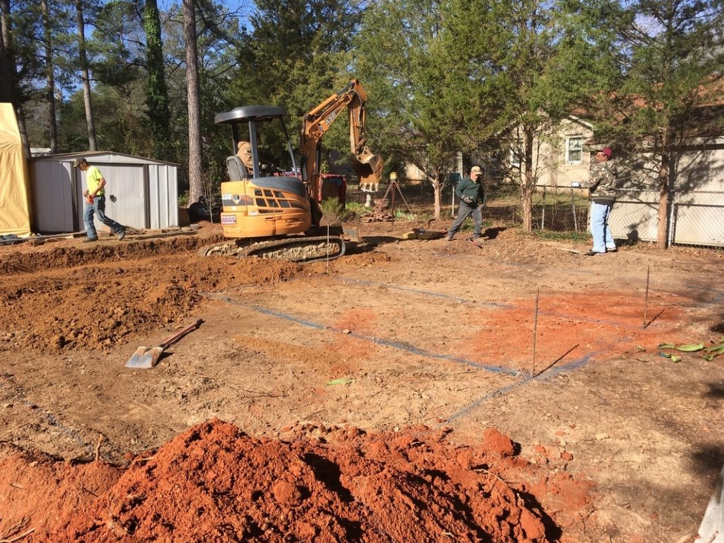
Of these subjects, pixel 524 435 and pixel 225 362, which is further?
pixel 225 362

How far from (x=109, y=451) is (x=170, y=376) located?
154 cm

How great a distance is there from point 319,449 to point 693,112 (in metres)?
10.8

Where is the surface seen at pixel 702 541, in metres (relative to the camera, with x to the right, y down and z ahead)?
(1.81, 1.44, 3.11)

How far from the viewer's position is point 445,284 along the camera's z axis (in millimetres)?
9927

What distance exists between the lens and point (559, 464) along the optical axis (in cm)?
406

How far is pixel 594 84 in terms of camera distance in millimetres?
11499

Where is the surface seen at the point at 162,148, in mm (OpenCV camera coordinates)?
(-8742, -5393, 25704)

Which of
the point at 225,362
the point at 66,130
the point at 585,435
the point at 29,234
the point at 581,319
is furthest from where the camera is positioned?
the point at 66,130

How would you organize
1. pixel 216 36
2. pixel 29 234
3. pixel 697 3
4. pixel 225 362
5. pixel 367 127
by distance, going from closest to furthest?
pixel 225 362 < pixel 697 3 < pixel 29 234 < pixel 367 127 < pixel 216 36

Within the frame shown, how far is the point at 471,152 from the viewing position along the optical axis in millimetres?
16291

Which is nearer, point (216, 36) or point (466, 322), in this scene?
point (466, 322)

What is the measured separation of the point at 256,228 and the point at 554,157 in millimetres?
13196

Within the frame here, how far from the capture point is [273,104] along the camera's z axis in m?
25.4

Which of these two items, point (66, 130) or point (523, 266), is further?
point (66, 130)

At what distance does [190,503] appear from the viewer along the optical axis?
9.70ft

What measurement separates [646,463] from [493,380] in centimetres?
167

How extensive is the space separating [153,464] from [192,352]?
3201 mm

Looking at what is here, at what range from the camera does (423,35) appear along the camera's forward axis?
17606 millimetres

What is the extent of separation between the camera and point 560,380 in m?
5.45

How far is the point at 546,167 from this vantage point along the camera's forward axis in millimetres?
15624

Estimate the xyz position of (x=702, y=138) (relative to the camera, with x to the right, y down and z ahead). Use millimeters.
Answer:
(7183, -2805, 12338)

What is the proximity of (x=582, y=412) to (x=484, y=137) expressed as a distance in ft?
36.8
